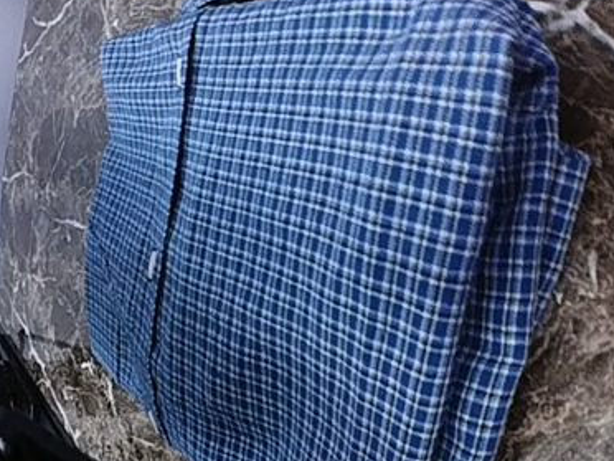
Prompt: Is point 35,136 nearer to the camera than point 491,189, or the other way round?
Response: point 491,189

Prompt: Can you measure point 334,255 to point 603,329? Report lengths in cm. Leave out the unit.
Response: 8.2

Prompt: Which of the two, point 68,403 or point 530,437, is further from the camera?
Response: point 68,403

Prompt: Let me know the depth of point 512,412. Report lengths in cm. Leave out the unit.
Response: 16.3

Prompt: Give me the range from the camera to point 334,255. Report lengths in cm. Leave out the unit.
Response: 16.6

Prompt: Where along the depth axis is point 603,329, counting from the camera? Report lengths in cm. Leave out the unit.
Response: 14.5

